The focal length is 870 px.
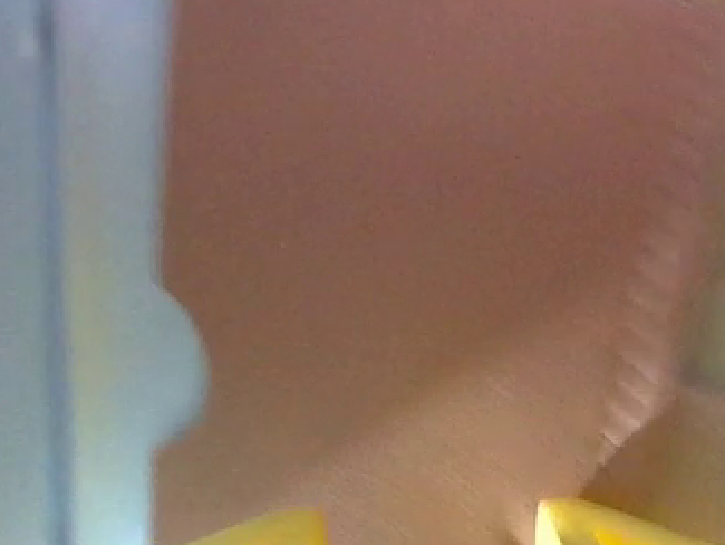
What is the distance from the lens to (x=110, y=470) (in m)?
0.125

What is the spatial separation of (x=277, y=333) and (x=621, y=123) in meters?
0.048

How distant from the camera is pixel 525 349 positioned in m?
0.093

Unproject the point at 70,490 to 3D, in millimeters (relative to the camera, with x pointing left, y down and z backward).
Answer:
(41, 30, -127)

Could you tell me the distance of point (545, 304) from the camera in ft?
0.301

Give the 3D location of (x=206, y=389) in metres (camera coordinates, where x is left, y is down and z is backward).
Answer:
(0.020, 0.015, -0.115)

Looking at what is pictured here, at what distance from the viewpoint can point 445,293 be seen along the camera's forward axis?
0.096m

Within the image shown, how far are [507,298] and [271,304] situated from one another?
0.101 feet

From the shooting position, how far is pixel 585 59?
0.087 meters

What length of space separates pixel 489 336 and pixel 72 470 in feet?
0.218

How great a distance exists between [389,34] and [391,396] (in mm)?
41

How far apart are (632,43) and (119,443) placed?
86 mm

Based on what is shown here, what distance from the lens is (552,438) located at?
3.70 inches

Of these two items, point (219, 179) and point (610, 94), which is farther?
point (219, 179)

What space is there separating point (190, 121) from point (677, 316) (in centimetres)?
6.4

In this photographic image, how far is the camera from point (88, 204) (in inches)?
4.81

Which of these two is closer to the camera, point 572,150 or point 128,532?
point 572,150

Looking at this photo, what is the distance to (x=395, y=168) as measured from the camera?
0.319ft

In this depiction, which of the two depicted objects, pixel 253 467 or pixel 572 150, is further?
pixel 253 467

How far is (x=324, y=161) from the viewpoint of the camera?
10.2cm

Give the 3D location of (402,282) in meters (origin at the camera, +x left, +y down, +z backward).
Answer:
(-0.005, 0.001, -0.098)
